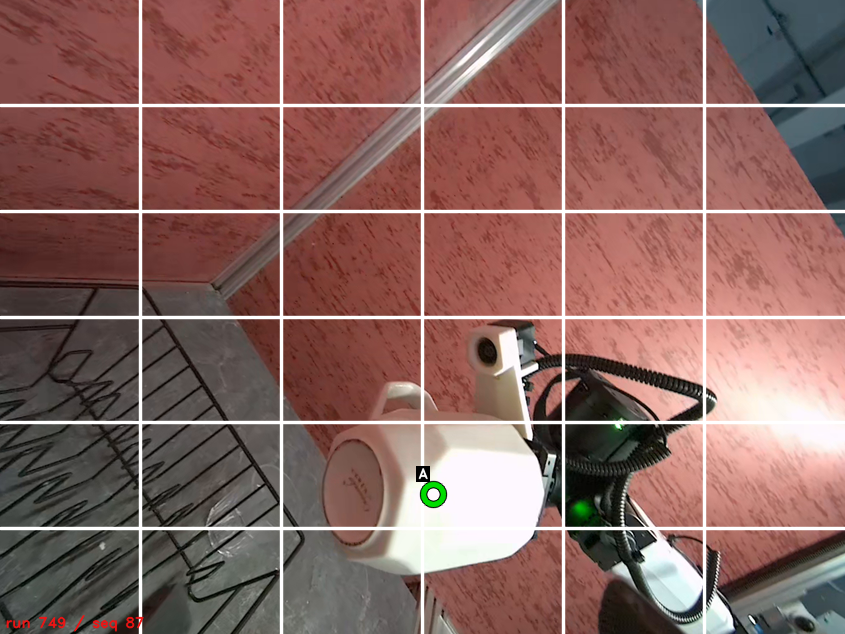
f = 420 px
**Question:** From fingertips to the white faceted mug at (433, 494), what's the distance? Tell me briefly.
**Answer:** Something like 0.097 m.

